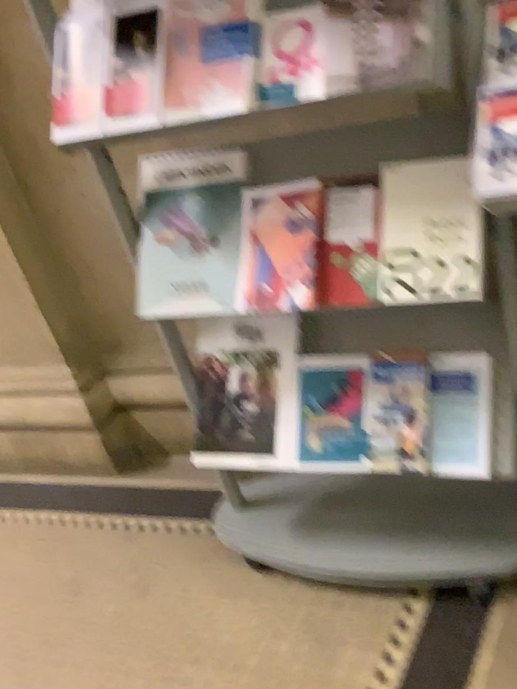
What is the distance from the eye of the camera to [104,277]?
231cm

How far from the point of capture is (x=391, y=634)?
1.65 meters

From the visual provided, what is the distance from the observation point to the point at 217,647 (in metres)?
1.76

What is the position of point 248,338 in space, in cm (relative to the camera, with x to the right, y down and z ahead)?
(-2, -1, 175)

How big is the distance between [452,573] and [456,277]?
1.97ft

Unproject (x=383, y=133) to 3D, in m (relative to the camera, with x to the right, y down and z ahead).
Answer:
(0.21, -0.35, 1.56)

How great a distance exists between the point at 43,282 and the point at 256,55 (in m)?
1.12

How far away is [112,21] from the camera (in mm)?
1488

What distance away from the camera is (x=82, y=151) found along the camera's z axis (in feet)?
6.64

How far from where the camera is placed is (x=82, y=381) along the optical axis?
7.81ft

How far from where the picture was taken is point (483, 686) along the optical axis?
147 centimetres

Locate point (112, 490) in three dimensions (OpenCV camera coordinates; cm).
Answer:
(-38, 38, 238)

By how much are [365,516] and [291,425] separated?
1.07ft

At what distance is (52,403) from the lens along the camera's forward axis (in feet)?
7.93

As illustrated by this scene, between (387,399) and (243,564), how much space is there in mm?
562

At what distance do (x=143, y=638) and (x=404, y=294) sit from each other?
0.93 metres

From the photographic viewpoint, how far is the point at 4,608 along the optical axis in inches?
82.0
